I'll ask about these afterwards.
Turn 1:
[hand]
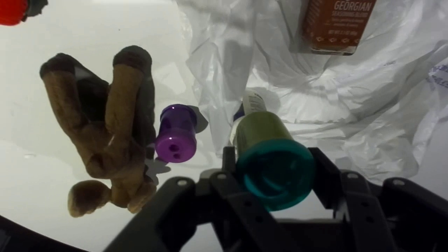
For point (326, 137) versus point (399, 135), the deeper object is point (326, 137).
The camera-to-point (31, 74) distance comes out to 273 millimeters.
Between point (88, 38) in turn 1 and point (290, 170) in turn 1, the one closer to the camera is point (290, 170) in turn 1.
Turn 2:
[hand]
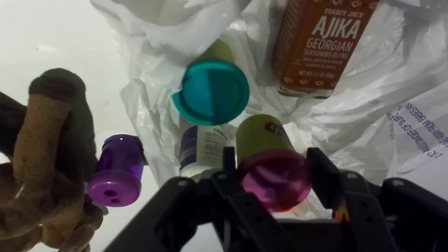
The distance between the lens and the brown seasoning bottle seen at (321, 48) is 172 millimeters.
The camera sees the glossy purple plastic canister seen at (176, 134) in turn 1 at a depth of 272 millimeters.
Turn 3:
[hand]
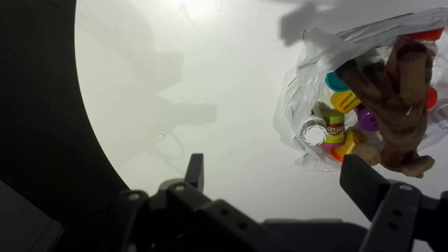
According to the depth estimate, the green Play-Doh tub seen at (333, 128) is 451 millimeters from the camera.
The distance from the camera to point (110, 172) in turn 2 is 225 millimeters.
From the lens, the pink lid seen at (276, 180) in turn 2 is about 136 millimeters away.
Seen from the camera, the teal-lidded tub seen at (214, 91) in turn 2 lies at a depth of 169 millimeters.
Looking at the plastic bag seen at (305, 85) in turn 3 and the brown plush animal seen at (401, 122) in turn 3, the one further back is the plastic bag.
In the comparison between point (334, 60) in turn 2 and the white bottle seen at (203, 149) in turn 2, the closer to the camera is point (334, 60) in turn 2.
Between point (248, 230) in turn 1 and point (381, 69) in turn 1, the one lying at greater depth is point (381, 69) in turn 1.
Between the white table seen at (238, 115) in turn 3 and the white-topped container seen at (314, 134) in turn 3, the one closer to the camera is the white-topped container.
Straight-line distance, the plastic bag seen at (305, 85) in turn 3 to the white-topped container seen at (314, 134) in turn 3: 78 millimeters.
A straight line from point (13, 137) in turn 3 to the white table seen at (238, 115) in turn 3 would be 1875 millimeters long.
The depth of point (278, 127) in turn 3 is 510 millimeters.
